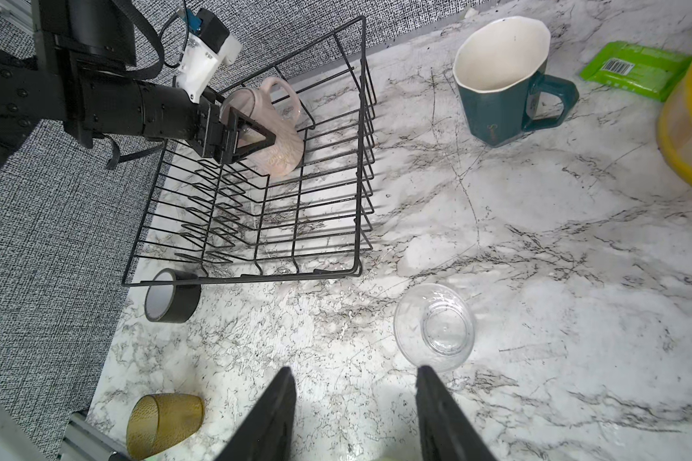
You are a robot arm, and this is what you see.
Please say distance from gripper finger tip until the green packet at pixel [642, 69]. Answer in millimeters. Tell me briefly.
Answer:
424 mm.
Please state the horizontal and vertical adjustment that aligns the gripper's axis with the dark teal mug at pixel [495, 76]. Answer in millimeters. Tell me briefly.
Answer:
About 158 mm right and 95 mm up.
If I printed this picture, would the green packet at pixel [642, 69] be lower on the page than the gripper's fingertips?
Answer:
No.
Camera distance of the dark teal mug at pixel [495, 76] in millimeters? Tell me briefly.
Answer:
Approximately 311 mm.
